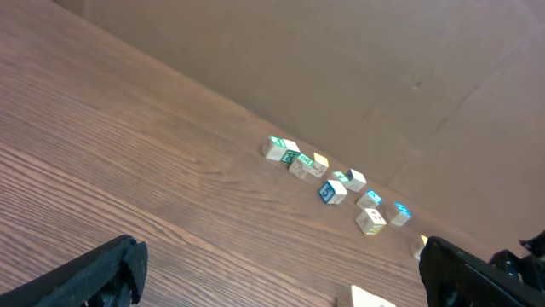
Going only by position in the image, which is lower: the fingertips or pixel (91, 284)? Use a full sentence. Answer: In the image, pixel (91, 284) appears lower than the fingertips.
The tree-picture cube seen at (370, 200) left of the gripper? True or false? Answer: False.
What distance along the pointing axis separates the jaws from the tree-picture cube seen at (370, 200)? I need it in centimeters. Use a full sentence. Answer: To be level with the tree-picture cube seen at (370, 200), the gripper must still advance 34 cm.
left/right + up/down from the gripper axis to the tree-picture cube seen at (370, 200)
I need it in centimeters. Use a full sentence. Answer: Move the gripper 17 cm to the right and 22 cm down.
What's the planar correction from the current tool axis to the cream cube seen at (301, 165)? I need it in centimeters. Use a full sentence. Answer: Move the gripper 5 cm to the right and 15 cm down.
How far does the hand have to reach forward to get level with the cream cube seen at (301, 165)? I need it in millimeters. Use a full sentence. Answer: The along-axis distance from the fingertips to the cream cube seen at (301, 165) works out to 349 mm.
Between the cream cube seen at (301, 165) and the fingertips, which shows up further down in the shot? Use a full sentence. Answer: In the shot, the fingertips appear further down.
